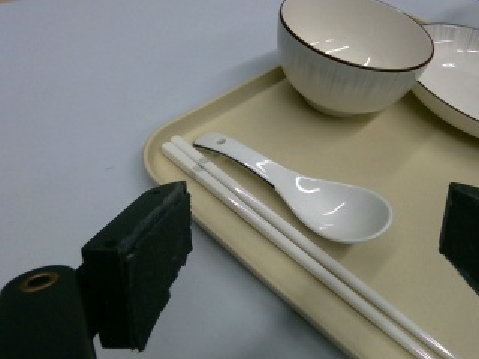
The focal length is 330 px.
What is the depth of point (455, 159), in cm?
25.8
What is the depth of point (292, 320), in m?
0.163
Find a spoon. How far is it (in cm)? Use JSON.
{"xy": [343, 211], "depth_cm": 19.5}
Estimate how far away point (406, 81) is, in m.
0.222
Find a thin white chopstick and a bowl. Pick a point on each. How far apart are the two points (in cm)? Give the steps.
Thin white chopstick: at (291, 232), depth ≈ 19.0 cm
Bowl: at (354, 47), depth ≈ 28.1 cm
Difference across the image ≈ 15.6 cm
Depth difference = 28.1 - 19.0 = 9.1 cm
Total distance = √(difference across the image² + depth difference²) = √(15.6² + 9.1²) = 18.1 cm
